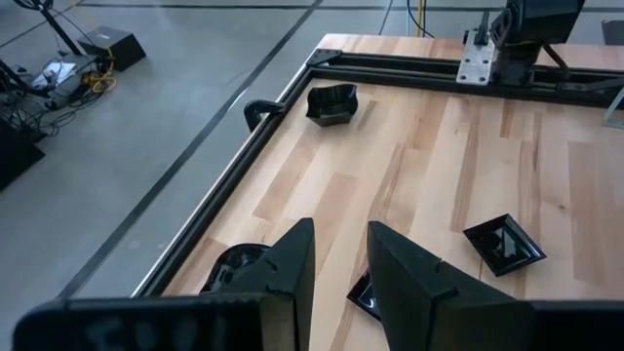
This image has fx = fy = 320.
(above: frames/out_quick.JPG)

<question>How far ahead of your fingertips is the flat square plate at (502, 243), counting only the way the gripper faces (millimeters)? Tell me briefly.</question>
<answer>Roughly 220 millimetres ahead of the tips.</answer>
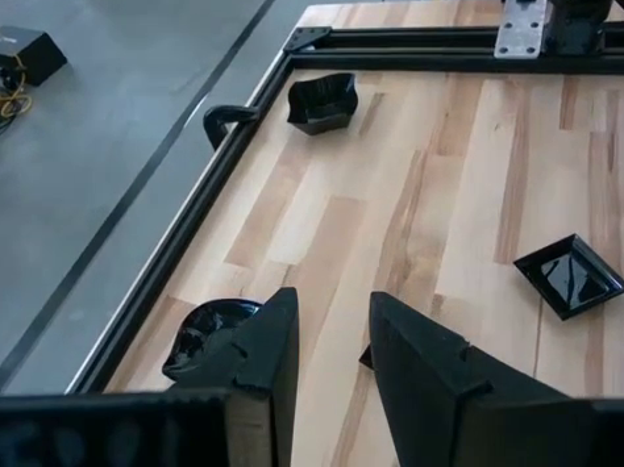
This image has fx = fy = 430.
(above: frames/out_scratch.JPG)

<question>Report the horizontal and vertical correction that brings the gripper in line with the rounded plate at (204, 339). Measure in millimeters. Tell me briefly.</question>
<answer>Just 98 millimetres left and 170 millimetres down.</answer>
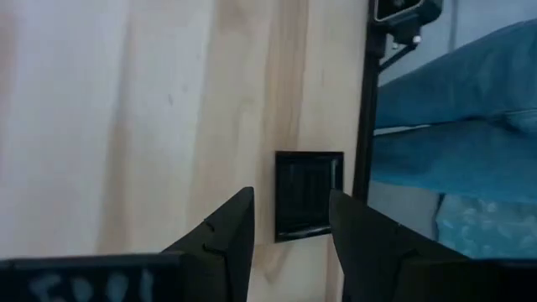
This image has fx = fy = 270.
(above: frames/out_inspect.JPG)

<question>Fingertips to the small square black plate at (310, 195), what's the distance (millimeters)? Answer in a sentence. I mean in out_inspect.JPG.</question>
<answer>It's 94 millimetres.</answer>
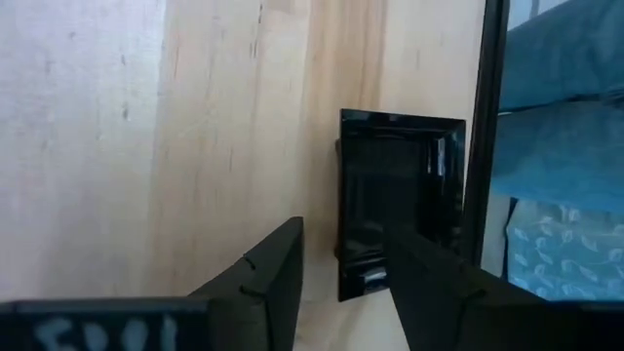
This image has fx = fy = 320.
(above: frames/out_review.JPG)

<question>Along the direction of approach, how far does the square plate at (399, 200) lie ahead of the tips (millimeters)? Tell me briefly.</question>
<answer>The square plate at (399, 200): 10 millimetres.</answer>
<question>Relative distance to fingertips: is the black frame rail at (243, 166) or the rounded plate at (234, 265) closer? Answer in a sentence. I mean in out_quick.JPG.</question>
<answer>The closer one is the rounded plate.</answer>
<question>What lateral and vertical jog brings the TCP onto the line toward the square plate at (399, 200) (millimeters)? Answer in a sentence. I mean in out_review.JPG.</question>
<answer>Move 21 millimetres right and 8 millimetres up to align with the square plate at (399, 200).</answer>
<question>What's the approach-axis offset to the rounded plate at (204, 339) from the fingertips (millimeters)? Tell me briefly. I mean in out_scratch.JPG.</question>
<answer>About 240 millimetres, forward only.</answer>
